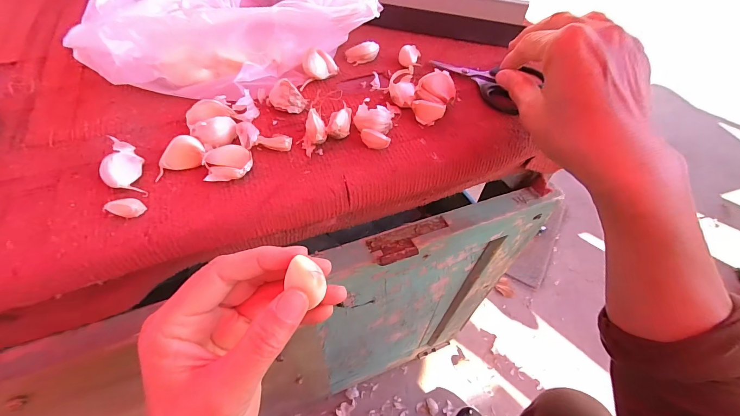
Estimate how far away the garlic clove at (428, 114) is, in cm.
28.1
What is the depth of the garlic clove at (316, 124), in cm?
26.2
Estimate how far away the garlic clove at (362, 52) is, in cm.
33.7
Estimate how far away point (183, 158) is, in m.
0.231
